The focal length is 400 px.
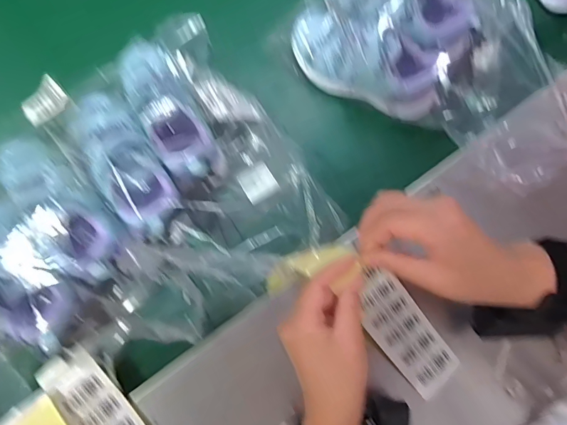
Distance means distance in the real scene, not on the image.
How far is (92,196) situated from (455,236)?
340 mm

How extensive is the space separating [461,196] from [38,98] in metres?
0.479

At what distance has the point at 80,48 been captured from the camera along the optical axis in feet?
1.712

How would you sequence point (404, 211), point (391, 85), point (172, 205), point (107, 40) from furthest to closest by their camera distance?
point (107, 40) → point (391, 85) → point (172, 205) → point (404, 211)

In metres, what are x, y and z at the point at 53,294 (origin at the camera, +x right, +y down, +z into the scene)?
(-0.217, 0.077, 0.379)

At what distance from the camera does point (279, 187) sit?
45.7cm

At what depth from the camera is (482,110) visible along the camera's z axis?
46.1cm

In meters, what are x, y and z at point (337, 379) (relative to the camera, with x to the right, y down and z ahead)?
(0.043, 0.133, 0.321)

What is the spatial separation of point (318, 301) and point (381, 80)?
25.4 cm

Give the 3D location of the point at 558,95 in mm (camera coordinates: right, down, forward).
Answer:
(311, -132, 453)

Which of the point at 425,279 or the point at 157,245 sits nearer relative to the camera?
the point at 425,279

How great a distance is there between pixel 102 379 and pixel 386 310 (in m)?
0.275

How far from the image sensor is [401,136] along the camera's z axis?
19.10 inches

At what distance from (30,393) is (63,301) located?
92 millimetres

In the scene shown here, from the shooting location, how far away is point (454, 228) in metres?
0.297

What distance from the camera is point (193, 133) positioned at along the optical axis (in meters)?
0.420

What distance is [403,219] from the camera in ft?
1.024

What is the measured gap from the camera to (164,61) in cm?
42.3

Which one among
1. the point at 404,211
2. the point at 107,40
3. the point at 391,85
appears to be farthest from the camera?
the point at 107,40

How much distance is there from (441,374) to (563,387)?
0.167 meters

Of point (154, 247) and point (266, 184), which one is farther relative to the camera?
point (266, 184)

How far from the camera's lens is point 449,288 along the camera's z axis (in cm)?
31.4

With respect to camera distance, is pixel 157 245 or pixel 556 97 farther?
pixel 556 97
